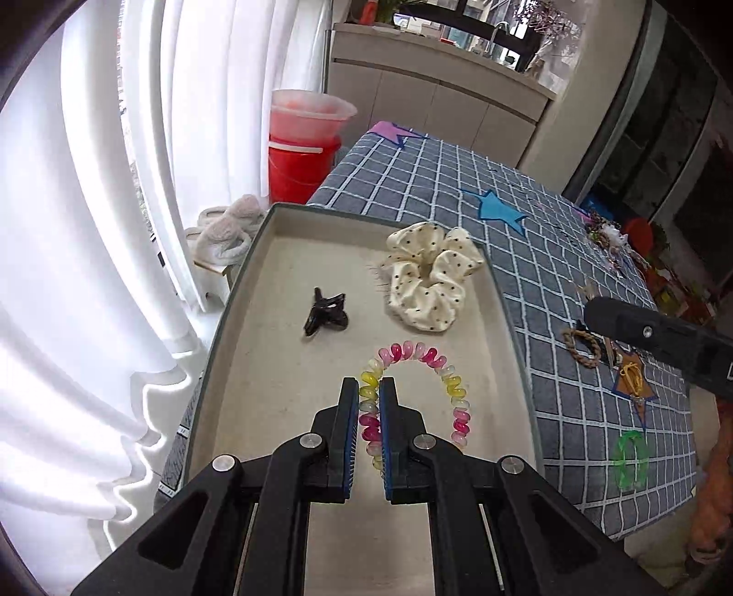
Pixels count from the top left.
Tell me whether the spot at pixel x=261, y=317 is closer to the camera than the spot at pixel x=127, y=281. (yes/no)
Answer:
yes
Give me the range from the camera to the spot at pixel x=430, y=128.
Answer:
127.5 centimetres from the camera.
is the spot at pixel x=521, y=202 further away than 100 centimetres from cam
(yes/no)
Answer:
no
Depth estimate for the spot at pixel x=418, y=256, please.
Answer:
23.5 centimetres, roughly.
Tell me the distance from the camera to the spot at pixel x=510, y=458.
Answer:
6.7 centimetres from the camera.
